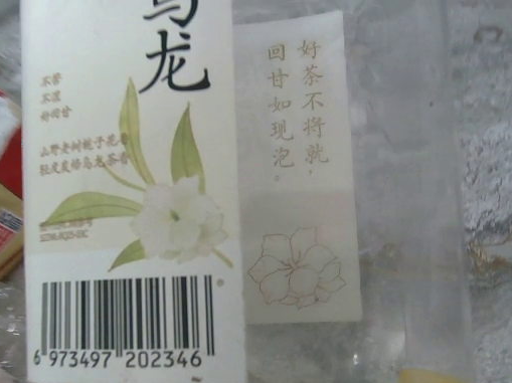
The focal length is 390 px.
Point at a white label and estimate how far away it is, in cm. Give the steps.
Pixel: (135, 276)
Edge pixels: (25, 195), (236, 190)
Size in pixels = √((236 − 25)² + (195 − 190)²) = 211 px
Real size ≈ 3.6 cm
Depth = focal length × real size ÷ size in pixels = 390 × 3.6 ÷ 211 = 6.7 cm
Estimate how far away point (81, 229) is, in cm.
6.3
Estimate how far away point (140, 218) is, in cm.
6.2
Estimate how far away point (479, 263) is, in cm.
17.3
